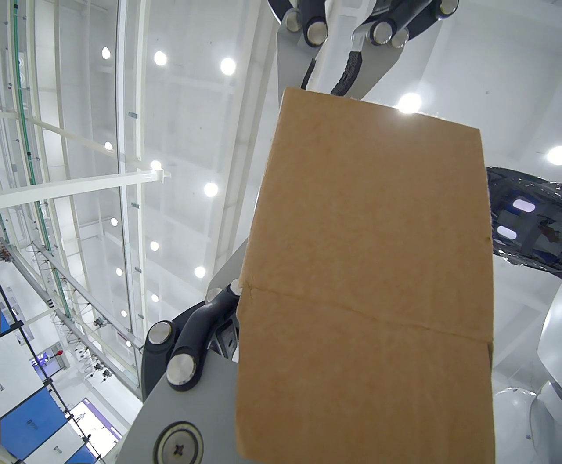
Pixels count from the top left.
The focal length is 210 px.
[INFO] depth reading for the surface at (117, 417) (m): 5.10
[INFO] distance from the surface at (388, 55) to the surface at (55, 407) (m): 5.52
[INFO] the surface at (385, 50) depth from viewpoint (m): 0.10
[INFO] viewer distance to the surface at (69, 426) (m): 3.38
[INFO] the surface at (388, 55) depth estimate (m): 0.10
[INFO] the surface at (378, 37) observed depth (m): 0.09
